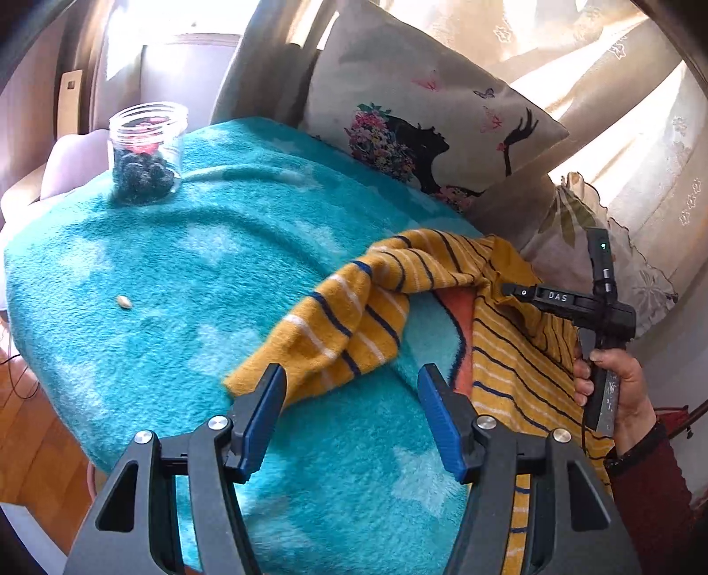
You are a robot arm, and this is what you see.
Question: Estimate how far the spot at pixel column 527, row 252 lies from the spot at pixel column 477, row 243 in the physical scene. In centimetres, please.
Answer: ~19.4 cm

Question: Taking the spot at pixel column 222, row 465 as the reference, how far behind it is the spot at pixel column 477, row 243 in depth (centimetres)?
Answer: ~30.4 cm

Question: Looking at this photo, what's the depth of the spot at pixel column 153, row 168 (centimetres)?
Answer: ~19.1 cm

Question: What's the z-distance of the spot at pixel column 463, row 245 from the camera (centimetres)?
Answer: ~33.6 cm

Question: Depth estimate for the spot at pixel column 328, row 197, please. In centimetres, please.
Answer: ~31.7 cm

